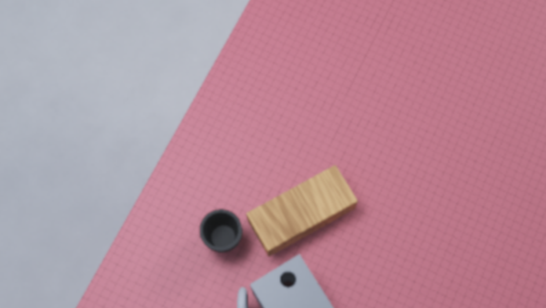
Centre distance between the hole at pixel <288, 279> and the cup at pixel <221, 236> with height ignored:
0.106 m
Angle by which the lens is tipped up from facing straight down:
20°
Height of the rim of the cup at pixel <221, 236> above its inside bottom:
0.039 m
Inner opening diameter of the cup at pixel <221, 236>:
0.044 m
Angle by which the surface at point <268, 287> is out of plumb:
90°
